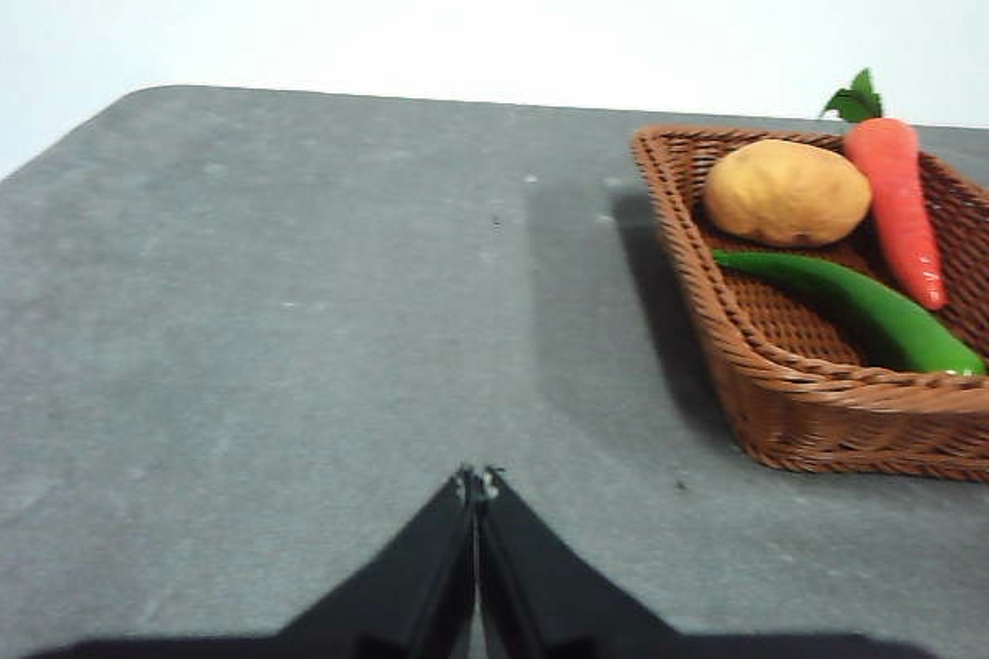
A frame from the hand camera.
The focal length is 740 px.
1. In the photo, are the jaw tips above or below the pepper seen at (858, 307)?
below
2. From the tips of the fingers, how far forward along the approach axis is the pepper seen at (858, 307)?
227 mm
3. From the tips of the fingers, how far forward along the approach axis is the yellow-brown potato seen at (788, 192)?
318 mm
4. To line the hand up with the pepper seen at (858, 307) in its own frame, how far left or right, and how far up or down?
right: 183 mm, then down: 38 mm
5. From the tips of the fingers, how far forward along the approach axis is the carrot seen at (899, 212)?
311 mm
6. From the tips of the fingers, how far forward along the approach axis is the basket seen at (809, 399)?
117 mm
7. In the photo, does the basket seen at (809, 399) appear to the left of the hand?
no
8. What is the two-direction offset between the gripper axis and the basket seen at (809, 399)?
right: 114 mm, then down: 36 mm
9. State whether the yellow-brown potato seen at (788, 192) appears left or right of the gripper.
right
